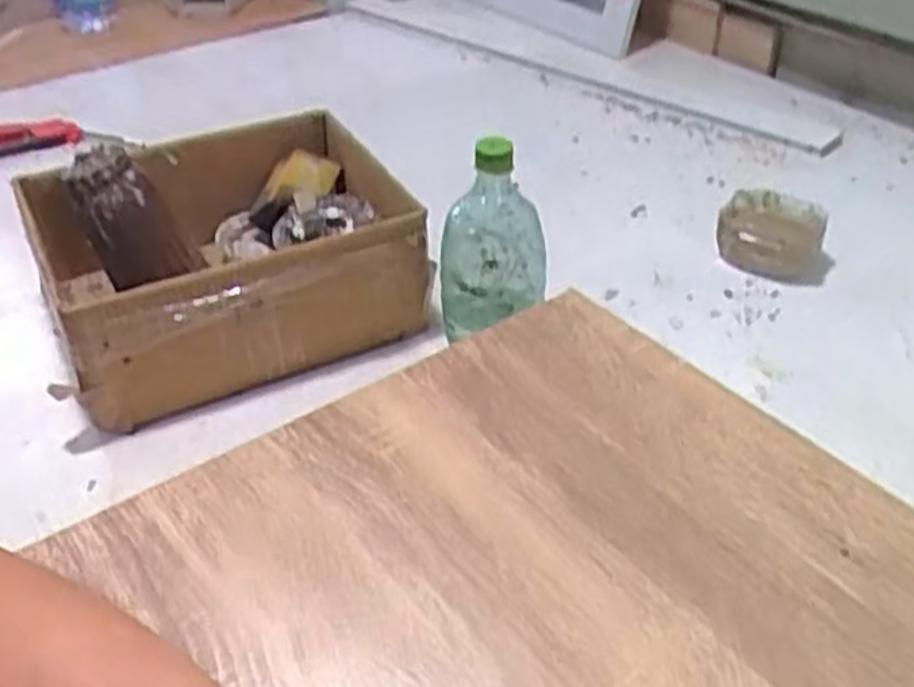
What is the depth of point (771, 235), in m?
0.906
